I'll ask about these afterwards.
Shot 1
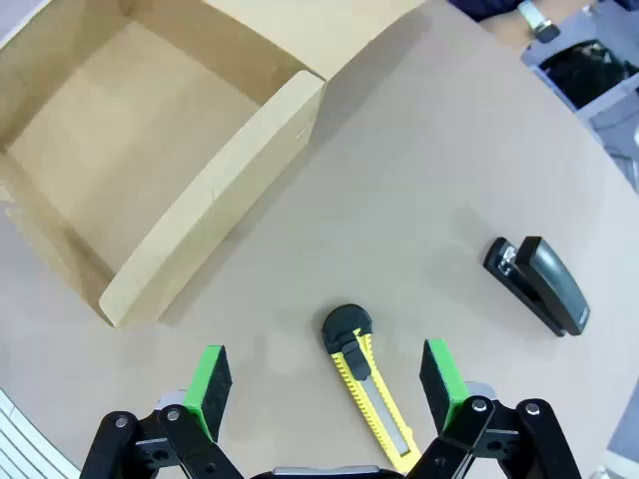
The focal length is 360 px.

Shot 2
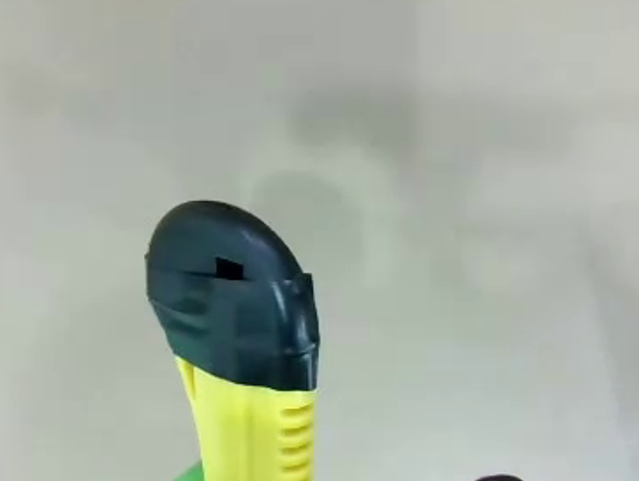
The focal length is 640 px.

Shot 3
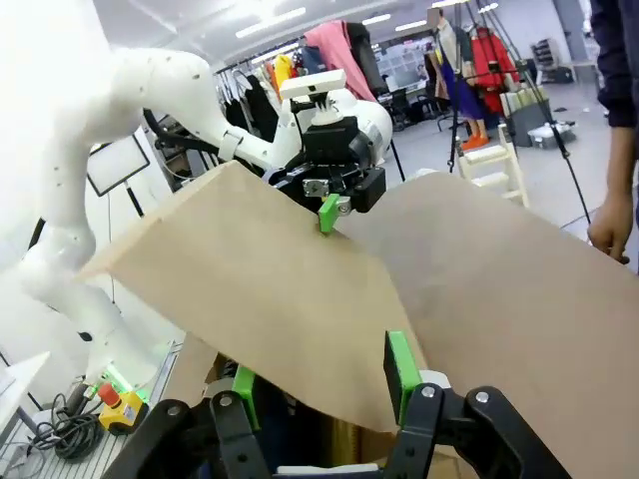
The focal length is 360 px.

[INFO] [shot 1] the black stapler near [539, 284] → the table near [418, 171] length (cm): 13.7
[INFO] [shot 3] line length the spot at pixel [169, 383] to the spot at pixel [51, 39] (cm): 189.0
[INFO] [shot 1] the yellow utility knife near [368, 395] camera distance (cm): 25.2
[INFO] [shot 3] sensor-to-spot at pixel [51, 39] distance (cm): 124.6
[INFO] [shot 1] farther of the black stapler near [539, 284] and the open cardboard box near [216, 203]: black stapler
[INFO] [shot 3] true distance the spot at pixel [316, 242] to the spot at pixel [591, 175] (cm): 279.2
